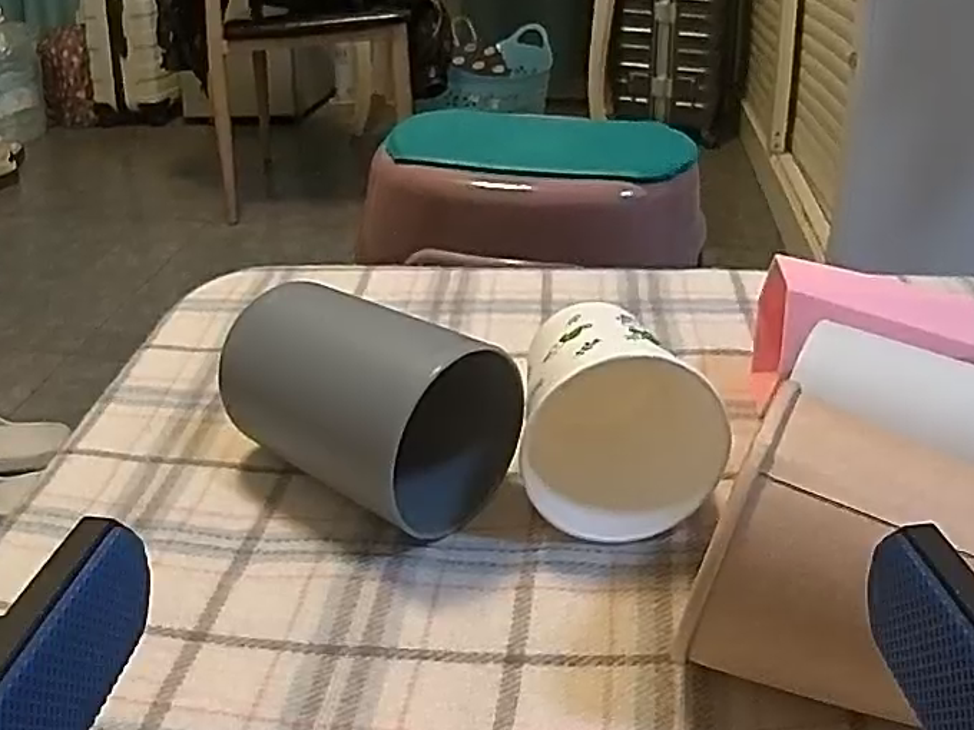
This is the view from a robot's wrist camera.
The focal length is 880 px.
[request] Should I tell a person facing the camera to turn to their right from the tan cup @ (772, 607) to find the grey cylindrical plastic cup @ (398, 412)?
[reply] yes
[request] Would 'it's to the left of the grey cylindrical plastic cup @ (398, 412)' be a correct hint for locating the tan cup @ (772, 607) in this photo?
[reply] no
